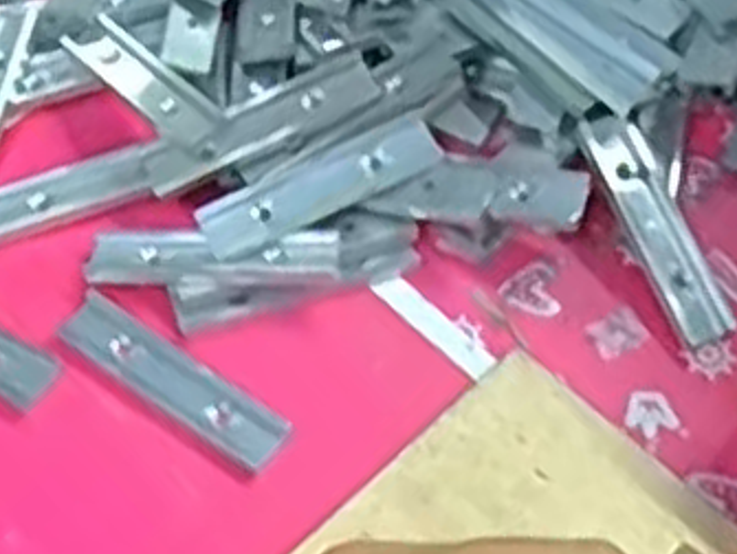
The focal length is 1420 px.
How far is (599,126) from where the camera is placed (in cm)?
45.9

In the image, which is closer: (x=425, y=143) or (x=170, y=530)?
(x=170, y=530)

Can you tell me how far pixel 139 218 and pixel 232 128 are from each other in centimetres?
4.2

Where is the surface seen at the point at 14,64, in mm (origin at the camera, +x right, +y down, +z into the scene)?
(-124, -74, 493)

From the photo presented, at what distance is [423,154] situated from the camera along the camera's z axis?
0.454m

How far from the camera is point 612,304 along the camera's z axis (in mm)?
455

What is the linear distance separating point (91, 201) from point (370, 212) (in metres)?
0.092

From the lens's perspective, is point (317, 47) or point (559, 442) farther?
point (317, 47)

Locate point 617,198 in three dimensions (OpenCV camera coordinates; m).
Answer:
(0.081, -0.025, 0.461)

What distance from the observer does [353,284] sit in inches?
17.78

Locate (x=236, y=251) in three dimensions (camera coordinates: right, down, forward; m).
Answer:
(-0.041, -0.008, 0.447)

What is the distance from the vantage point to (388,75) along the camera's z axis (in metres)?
0.464

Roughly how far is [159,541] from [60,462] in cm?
4.0

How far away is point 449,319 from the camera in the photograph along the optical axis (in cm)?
45.1

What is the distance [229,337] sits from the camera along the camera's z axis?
1.459 feet

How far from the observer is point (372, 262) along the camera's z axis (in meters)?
0.455

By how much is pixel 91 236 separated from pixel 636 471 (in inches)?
7.30

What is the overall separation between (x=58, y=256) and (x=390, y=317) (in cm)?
10.8

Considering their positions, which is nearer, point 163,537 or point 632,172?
point 163,537

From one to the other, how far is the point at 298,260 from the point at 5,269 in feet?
0.308

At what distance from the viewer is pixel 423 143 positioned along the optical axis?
1.490ft
